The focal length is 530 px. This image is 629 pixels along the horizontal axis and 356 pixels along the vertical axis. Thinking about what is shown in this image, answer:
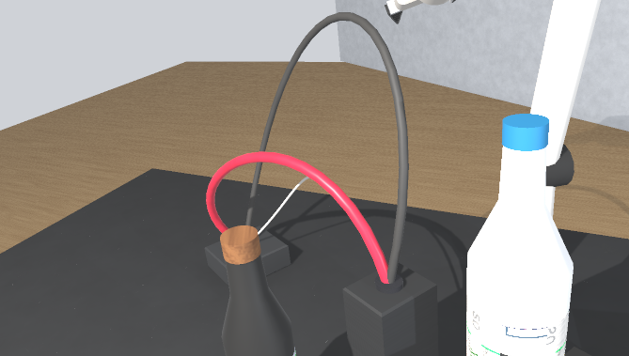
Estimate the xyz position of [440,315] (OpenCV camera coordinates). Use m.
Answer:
(0.152, 0.166, 0.654)

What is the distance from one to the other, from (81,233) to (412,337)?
2.224 feet

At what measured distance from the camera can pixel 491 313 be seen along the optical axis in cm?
41.5

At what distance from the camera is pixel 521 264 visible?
392 mm

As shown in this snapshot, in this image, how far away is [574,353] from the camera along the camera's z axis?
54.4 centimetres

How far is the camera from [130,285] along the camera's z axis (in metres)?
0.777

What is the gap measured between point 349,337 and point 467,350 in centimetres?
11.5

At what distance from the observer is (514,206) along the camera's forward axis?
1.285ft

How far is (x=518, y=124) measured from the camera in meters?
0.373

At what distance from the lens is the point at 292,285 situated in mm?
738

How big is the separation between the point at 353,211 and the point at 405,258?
11.97 inches

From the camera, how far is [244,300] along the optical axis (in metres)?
0.420

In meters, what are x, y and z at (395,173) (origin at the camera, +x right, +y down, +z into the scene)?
(0.417, -0.024, 2.778)

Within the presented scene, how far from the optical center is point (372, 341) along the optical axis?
1.608ft

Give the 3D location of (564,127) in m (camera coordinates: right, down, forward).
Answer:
(0.267, -0.054, 0.582)
